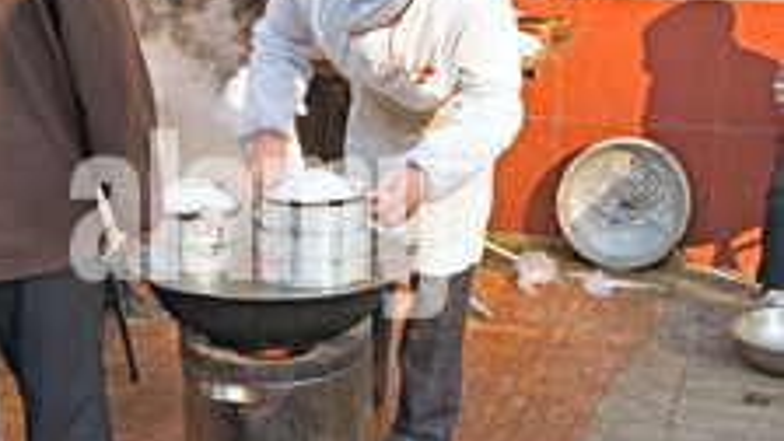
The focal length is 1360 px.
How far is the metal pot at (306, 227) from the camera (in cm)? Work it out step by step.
Endpoints: (313, 166), (313, 290)
Physical span ≈ 32.0 cm
Span in pixels = 290 - 166 = 124 px
Distance = focal length × physical span / span in pixels = 1360 × 32.0 / 124 = 351.0 cm
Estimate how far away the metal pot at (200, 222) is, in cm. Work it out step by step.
Endpoints: (150, 242), (253, 242)
Physical span ≈ 27.3 cm
Span in pixels = 253 - 150 = 103 px
Distance = focal length × physical span / span in pixels = 1360 × 27.3 / 103 = 360.5 cm
